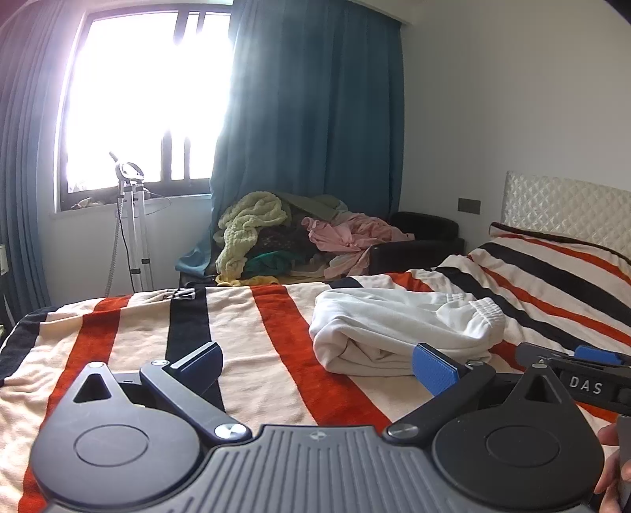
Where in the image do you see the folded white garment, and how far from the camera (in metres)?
(398, 327), 0.473 metres

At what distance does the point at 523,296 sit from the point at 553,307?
122 millimetres

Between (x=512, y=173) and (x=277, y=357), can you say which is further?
(x=512, y=173)

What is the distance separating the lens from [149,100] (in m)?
1.454

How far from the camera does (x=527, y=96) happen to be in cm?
110.8

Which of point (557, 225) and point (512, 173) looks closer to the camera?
point (557, 225)

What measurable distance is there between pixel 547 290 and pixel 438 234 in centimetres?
106.9

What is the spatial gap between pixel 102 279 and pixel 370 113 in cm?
218.2

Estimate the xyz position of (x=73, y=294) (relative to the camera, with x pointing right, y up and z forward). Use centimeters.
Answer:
(-157.4, -13.5, 140.2)

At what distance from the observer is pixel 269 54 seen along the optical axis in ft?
4.899

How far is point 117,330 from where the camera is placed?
0.533m

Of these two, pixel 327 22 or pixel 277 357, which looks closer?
pixel 277 357

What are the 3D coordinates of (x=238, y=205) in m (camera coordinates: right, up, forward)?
(-0.465, 0.395, 1.624)

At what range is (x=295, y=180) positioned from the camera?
184.3cm

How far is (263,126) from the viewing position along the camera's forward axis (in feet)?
5.381

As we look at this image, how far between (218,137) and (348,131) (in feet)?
2.990

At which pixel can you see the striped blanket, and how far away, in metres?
[130,336], 0.534 metres

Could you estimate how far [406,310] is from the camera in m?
0.528

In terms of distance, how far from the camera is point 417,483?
0.144ft
